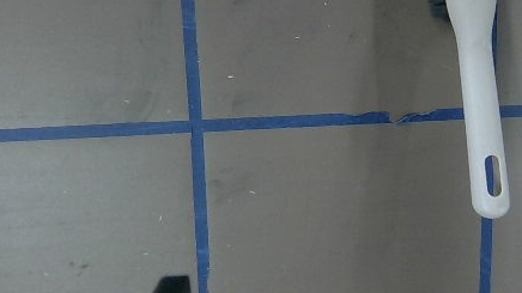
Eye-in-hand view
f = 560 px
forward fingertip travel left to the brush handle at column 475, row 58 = 23.5 centimeters
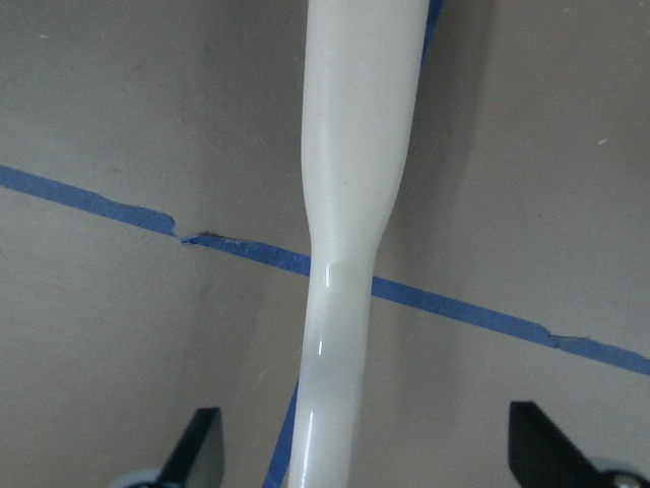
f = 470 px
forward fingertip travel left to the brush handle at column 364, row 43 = 0.6 centimeters
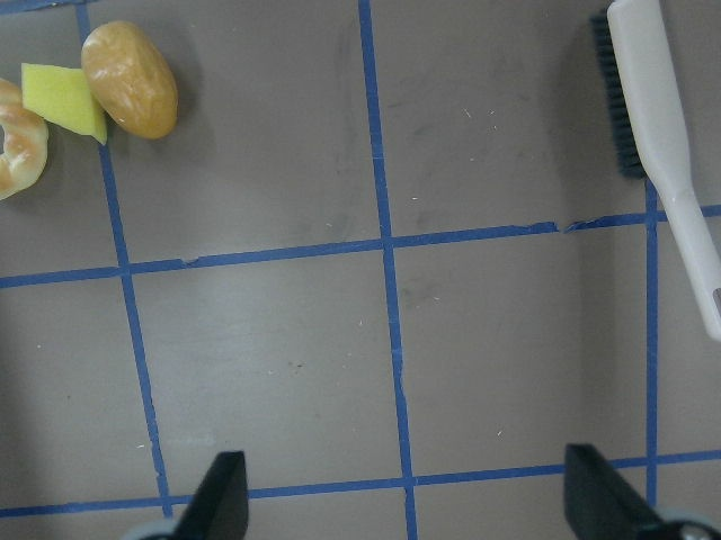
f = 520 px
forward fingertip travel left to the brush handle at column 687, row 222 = 25.4 centimeters
